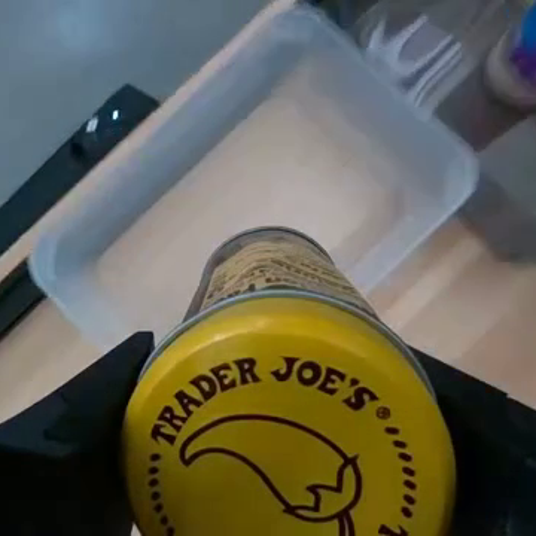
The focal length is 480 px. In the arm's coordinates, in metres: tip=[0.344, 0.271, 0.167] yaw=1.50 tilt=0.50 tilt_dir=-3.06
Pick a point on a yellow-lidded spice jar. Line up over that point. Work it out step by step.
Yellow-lidded spice jar: at (282, 381)
Spot straight below the gripper: (248, 355)
Error right in the picture ≈ 0.004 m
Error up in the picture ≈ -0.003 m
Picture right, in the arm's axes = (cos(yaw), sin(yaw)) = (cos(1.50), sin(1.50)) = (0.071, 0.997)
Picture up, in the arm's axes = (-sin(yaw), cos(yaw)) = (-0.997, 0.071)
Move = error right × picture right + error up × picture up = 0.004 × (0.071, 0.997) + (-0.003) × (-0.997, 0.071) = (0.003, 0.004) m
Goal = tip + move = (0.344, 0.271) + (0.003, 0.004) = (0.347, 0.275) m
Length of the move = √(0.003² + 0.004²) = 0.005 m
Lined up before the move (within 0.02 m)? 0.005 < 0.02, so yes
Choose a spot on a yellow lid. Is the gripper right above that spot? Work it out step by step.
Yellow lid: at (155, 432)
Spot straight below the gripper: (248, 355)
Error right in the picture ≈ -0.013 m
Error up in the picture ≈ -0.010 m
Picture right, in the arm's axes = (cos(yaw), sin(yaw)) = (cos(1.50), sin(1.50)) = (0.071, 0.997)
Picture up, in the arm's axes = (-sin(yaw), cos(yaw)) = (-0.997, 0.071)
Move = error right × picture right + error up × picture up = -0.013 × (0.071, 0.997) + (-0.010) × (-0.997, 0.071) = (0.009, -0.014) m
Goal = tip + move = (0.344, 0.271) + (0.009, -0.014) = (0.353, 0.257) m
Length of the move = √(0.009² + (-0.014)²) = 0.017 m
Lined up (within 0.02 m)? 0.017 < 0.02, so yes
